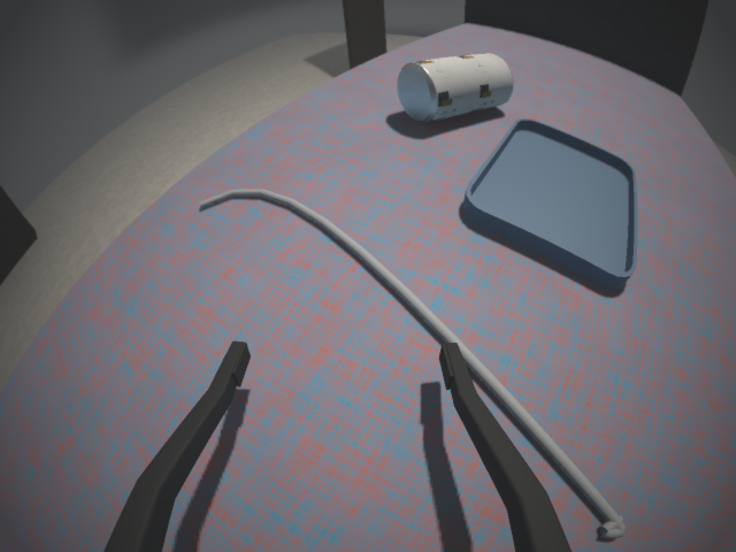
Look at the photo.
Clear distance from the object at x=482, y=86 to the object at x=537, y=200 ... 3.7 cm
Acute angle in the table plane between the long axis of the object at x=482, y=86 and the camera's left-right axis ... 29°
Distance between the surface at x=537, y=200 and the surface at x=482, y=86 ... 14.5 cm
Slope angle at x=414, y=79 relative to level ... 90°
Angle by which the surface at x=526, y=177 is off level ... 0°
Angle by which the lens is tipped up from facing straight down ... 36°
